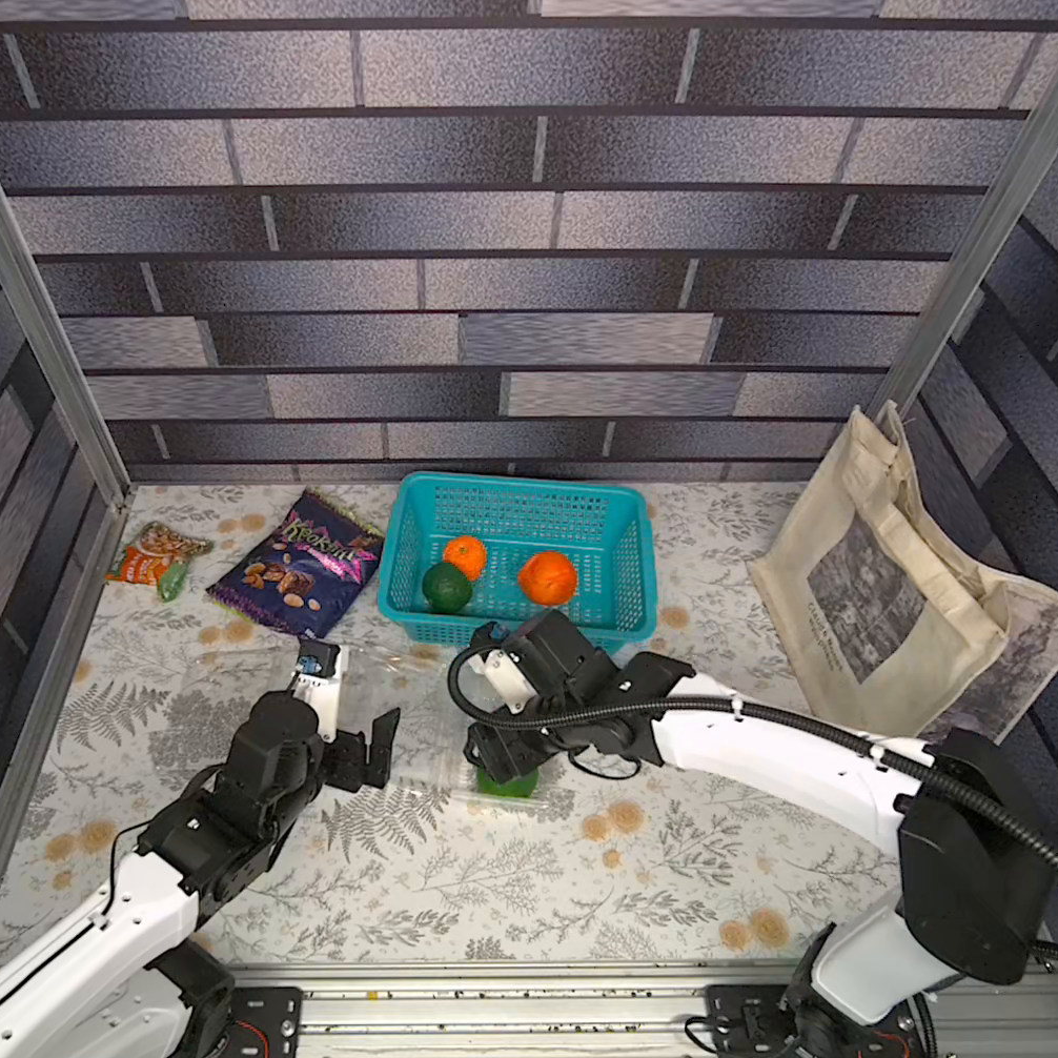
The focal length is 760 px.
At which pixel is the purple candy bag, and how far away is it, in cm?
(304, 573), 105.5 cm
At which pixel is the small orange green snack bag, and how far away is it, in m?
(160, 556), 1.091 m
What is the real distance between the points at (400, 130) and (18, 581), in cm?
73.6
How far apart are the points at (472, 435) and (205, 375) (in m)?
0.413
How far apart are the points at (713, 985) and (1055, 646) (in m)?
0.473
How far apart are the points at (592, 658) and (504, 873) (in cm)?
33.4
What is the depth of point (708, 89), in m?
0.842
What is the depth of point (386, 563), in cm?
101.5
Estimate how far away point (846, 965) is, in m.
0.606
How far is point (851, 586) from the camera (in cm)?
93.5
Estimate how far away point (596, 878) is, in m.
0.854
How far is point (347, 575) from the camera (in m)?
1.058
